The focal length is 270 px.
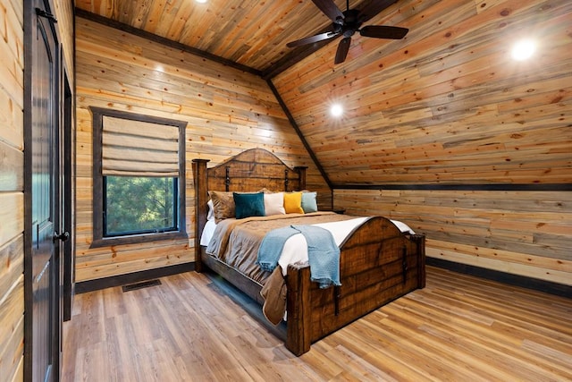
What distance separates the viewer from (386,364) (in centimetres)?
191

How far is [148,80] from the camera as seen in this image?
3561mm

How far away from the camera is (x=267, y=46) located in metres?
3.80

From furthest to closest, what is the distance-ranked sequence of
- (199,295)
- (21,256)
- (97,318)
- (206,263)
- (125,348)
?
1. (206,263)
2. (199,295)
3. (97,318)
4. (125,348)
5. (21,256)

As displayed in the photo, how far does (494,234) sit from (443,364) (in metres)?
2.38

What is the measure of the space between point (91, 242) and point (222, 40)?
9.86 ft

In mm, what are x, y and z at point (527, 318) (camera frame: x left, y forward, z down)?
(-2215, 2514, 1171)

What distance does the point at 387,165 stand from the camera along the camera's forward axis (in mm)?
4387

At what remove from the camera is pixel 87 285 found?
3.14 metres

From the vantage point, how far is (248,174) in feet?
14.6

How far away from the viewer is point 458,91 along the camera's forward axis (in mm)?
2914

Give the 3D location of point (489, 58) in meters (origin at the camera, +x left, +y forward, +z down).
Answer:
(-1.89, 2.55, -1.23)

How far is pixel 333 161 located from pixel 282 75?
1763mm

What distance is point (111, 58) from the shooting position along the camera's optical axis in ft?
10.9

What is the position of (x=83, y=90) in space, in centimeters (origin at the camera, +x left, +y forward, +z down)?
(230, 312, -114)

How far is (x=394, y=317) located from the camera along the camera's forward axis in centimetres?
255

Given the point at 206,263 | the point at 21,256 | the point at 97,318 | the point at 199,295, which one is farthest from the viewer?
the point at 206,263

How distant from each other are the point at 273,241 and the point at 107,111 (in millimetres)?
2587

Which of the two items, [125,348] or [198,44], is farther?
[198,44]

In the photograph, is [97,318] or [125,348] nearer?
[125,348]

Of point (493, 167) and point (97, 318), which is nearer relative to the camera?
point (97, 318)

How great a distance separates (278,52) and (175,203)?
8.56 ft

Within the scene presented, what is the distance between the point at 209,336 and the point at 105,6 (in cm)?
363
